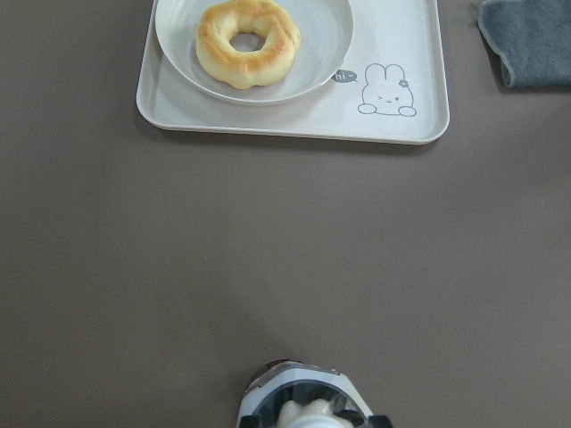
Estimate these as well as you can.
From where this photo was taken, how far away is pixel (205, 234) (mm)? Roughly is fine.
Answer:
~367 mm
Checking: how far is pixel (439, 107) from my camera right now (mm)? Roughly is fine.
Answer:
~421 mm
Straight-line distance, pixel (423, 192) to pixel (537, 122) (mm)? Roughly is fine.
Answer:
~153 mm
